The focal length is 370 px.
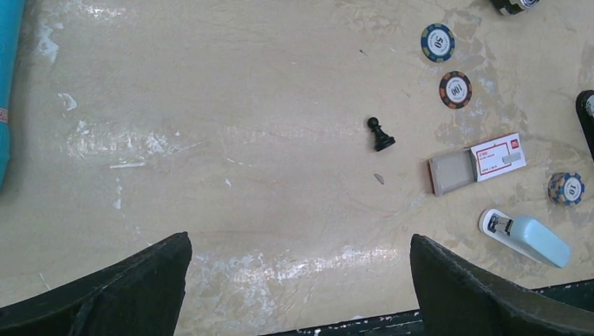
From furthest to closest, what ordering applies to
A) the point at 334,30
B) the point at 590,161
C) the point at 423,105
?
the point at 590,161
the point at 423,105
the point at 334,30

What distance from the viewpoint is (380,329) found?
1.207 ft

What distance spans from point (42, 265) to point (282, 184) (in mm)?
199

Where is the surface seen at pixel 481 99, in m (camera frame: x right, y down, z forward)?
(0.203, -0.076, 0.398)

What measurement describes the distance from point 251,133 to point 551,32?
374 millimetres

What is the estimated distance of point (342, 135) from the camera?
358mm

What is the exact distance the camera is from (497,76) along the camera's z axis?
15.85 inches

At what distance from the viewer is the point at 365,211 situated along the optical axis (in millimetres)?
365

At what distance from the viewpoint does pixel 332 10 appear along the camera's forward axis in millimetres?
353

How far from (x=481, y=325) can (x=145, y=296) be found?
90mm

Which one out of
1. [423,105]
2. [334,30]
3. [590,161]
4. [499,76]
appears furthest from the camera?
[590,161]

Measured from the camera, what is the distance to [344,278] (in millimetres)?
360

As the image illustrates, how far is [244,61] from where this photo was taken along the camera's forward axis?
33.4 cm

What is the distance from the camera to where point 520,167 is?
16.22 inches

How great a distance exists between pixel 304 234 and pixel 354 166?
8.1cm

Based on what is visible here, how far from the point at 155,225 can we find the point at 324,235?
0.493ft

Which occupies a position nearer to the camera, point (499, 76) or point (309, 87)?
point (309, 87)

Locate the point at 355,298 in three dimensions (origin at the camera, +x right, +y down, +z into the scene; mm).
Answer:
(59, 130, 364)

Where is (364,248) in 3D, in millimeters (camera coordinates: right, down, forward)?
(68, 80, 365)

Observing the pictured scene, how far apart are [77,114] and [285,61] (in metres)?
0.176

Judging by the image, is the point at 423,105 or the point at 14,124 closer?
the point at 14,124

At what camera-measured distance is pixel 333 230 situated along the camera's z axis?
35.7 centimetres

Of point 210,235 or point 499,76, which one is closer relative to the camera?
point 210,235
